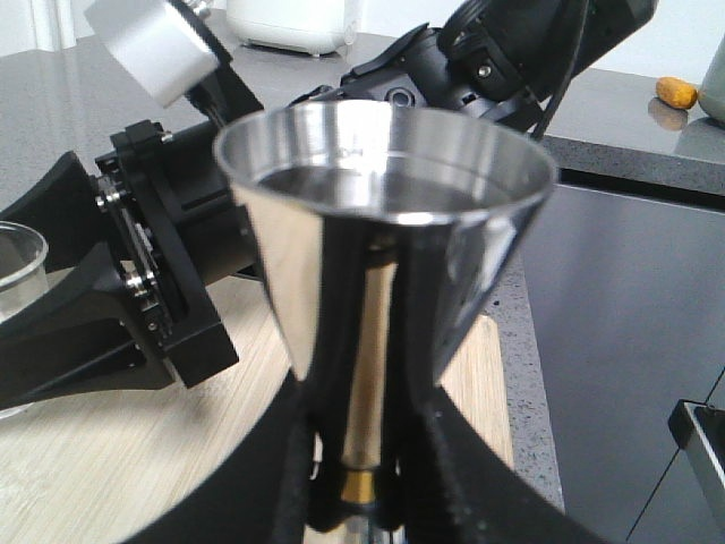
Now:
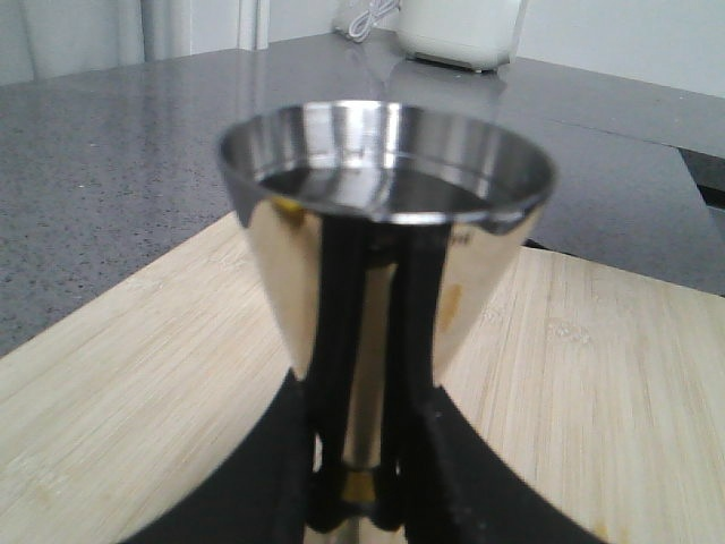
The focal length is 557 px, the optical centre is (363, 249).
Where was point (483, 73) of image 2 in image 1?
[321, 56]
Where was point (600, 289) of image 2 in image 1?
hidden
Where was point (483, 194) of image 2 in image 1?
moved
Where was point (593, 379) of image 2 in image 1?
hidden
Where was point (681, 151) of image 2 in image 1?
hidden
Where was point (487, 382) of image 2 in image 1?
[183, 490]
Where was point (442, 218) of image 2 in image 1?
moved
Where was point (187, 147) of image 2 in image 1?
out of view
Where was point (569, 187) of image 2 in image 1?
hidden
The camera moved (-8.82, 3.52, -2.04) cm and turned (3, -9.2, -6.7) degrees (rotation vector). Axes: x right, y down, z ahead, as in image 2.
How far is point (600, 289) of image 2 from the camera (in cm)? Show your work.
Match in image 1: hidden, so can't triangulate
Estimated depth ≈ 29.8 cm
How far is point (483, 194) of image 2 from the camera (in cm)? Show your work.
Match in image 1: it moved, so can't triangulate
Estimated depth ≈ 10.2 cm
